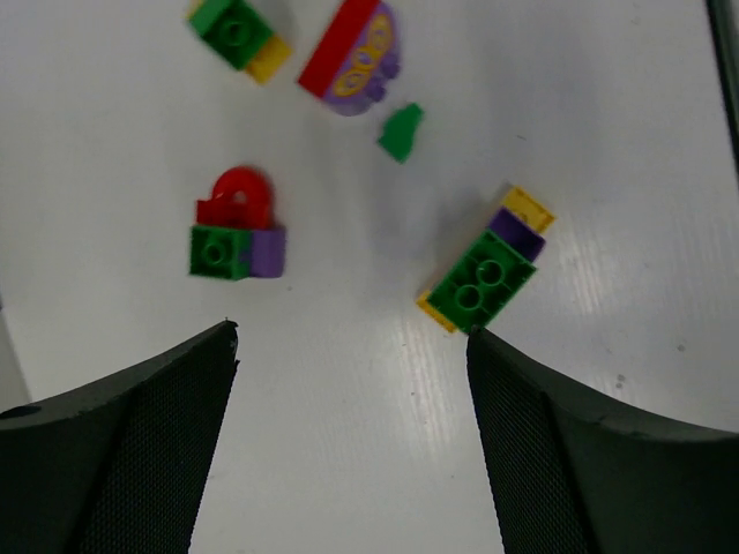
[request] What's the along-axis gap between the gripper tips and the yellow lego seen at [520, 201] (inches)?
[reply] 5.2 in
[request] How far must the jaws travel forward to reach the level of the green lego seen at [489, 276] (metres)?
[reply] 0.065 m
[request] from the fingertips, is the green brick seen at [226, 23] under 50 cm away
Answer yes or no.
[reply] Yes
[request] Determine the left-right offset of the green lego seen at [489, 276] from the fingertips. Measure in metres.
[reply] 0.066 m to the right
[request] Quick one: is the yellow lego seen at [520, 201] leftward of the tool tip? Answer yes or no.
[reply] No
